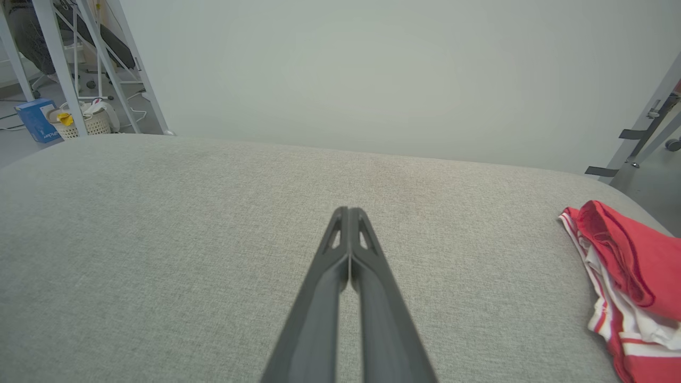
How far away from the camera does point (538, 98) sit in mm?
485

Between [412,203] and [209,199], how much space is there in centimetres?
24.5

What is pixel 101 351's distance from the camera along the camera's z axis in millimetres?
182

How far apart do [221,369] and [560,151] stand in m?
0.68

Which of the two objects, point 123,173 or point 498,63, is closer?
point 123,173

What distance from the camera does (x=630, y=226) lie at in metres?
0.24

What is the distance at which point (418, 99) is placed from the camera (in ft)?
1.69

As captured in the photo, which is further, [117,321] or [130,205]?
[130,205]

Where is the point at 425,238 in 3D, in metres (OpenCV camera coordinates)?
(0.088, 0.049, 0.268)

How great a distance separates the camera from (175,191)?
329 mm

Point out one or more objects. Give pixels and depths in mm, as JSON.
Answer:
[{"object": "garment", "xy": [627, 282], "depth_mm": 203}]

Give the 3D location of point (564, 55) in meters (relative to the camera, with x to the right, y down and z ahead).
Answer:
(0.395, -0.236, 0.441)

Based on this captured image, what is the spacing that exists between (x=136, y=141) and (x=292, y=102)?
29.4 centimetres

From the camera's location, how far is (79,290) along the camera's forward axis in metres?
0.22

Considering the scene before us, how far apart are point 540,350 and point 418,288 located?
95mm

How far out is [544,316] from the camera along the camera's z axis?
0.20 meters

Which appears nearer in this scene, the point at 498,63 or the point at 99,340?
the point at 99,340

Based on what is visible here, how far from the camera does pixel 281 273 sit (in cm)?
23.3
